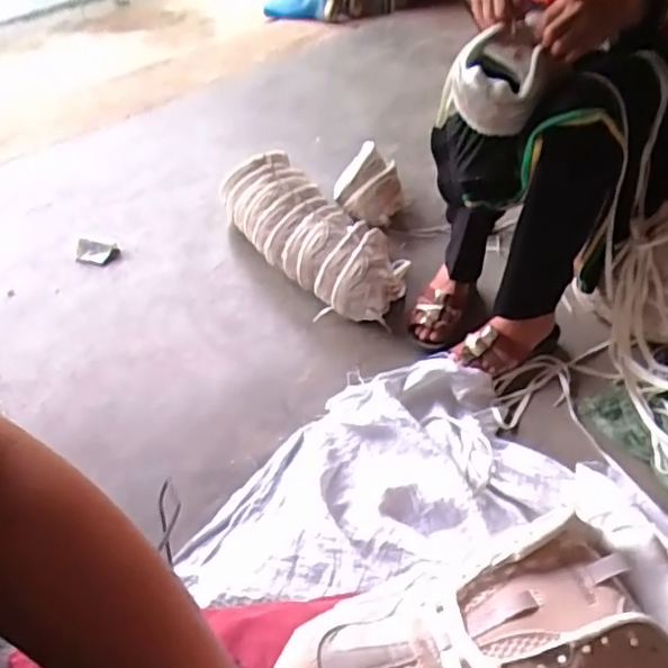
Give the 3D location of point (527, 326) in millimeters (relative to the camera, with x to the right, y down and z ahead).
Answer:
(317, -12, 1062)

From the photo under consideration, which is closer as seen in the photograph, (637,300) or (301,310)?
(637,300)

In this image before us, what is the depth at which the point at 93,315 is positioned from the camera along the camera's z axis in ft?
3.852

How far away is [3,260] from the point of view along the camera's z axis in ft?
4.270

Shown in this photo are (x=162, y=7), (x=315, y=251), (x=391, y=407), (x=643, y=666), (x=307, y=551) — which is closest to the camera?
(x=643, y=666)

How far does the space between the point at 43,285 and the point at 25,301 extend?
0.046 m

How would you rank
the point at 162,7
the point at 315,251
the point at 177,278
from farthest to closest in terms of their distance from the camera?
the point at 162,7 > the point at 177,278 > the point at 315,251

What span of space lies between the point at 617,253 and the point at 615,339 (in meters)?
0.174

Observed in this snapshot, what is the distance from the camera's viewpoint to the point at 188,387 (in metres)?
1.126

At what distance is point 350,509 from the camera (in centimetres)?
93.1

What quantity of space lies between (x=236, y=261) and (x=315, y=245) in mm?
203

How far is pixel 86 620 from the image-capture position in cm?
27.6

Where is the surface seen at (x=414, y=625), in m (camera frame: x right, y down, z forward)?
(0.045, 0.163, 0.364)

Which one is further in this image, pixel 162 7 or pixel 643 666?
pixel 162 7

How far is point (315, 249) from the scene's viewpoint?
44.69 inches

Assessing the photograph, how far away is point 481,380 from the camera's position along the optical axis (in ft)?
3.480

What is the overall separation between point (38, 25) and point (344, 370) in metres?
1.339

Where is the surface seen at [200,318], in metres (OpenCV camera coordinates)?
(-0.248, -0.028, 1.212)

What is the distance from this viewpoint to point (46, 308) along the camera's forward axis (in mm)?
1193

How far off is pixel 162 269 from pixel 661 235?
87.5cm

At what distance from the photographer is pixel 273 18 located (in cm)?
139.6

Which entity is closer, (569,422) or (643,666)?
(643,666)

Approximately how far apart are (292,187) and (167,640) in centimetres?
100.4
